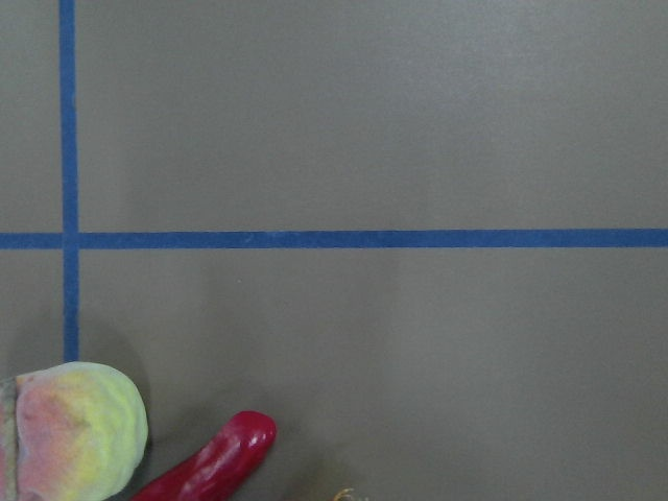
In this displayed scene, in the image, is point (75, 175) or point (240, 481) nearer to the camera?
point (240, 481)

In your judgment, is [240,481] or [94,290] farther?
[94,290]

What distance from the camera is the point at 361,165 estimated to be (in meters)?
0.272

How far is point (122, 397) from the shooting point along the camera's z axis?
0.249m

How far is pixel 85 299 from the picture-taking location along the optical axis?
0.288 m

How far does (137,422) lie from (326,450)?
104 millimetres

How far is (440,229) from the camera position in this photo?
0.268 meters

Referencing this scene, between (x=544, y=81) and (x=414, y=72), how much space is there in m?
0.070

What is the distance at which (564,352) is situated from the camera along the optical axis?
262 mm

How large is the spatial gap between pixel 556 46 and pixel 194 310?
251 mm

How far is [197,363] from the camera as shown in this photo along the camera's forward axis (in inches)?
11.08

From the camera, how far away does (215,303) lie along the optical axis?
0.921 feet

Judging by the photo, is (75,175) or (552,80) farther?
(75,175)

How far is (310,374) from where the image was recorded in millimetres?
275

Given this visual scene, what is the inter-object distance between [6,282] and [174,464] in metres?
0.151

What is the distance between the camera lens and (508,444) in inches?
10.40

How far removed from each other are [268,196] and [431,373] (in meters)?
0.136

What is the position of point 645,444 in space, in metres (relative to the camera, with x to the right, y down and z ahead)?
(0.168, 0.105, 0.258)

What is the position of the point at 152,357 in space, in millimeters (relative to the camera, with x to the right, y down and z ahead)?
(-107, 64, 284)

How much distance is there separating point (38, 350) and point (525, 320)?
287 millimetres

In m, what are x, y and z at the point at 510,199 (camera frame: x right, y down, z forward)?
(0.097, -0.027, 0.265)
